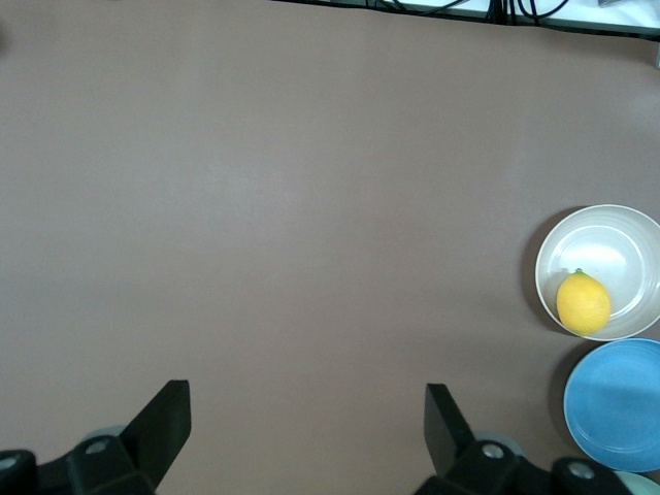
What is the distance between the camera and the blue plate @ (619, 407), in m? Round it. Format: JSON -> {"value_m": 0.59}
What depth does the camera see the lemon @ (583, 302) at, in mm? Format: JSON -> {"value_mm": 543}
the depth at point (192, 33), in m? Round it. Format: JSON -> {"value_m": 0.62}
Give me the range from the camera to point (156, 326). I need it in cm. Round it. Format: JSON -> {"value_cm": 64}
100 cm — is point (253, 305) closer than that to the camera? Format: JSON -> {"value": true}
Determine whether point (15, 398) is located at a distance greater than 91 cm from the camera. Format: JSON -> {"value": false}
